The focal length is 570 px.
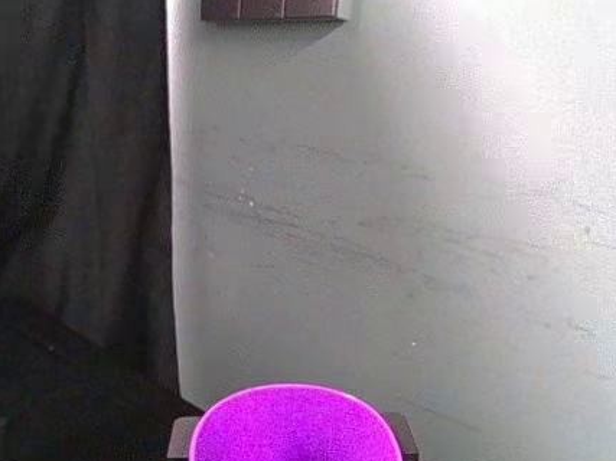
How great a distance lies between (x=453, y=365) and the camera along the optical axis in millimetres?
782

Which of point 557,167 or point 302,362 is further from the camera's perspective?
point 302,362

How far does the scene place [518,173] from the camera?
2.295 feet

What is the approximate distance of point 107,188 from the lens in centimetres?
97.3

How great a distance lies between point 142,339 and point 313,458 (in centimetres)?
89.4

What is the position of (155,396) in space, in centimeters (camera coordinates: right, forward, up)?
(-18.4, 66.6, -20.0)

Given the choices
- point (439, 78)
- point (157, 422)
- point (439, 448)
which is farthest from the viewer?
point (439, 448)

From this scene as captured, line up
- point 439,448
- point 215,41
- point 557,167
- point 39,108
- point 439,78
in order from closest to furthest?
1. point 557,167
2. point 439,78
3. point 439,448
4. point 39,108
5. point 215,41

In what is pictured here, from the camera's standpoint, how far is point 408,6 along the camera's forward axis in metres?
0.747

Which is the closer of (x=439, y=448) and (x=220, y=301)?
(x=439, y=448)

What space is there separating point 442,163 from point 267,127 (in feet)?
0.958

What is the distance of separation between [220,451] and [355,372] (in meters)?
0.749

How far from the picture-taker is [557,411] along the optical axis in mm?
713

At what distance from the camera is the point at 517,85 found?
0.687m

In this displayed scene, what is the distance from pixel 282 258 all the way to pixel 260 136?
0.202 m

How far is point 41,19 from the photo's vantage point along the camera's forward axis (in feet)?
2.758

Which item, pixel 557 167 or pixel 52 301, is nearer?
pixel 557 167

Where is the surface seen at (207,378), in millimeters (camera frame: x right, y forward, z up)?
(-196, 1083, -286)

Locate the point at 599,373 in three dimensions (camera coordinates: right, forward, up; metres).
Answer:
(0.330, 0.681, -0.164)

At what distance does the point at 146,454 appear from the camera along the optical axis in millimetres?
568

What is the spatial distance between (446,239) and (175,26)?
1.910 feet

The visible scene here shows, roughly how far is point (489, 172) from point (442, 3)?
218 millimetres

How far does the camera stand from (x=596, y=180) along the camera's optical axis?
0.655 meters
